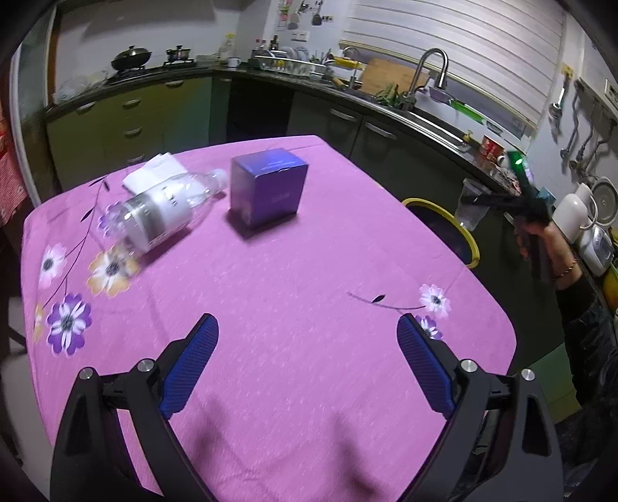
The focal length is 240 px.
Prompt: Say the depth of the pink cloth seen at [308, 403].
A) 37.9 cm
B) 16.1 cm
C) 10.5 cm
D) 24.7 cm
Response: B

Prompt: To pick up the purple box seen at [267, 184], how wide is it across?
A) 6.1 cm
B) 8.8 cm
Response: B

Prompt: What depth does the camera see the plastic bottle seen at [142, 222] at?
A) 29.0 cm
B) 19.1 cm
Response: B

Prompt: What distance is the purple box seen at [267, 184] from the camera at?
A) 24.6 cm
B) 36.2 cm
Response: A

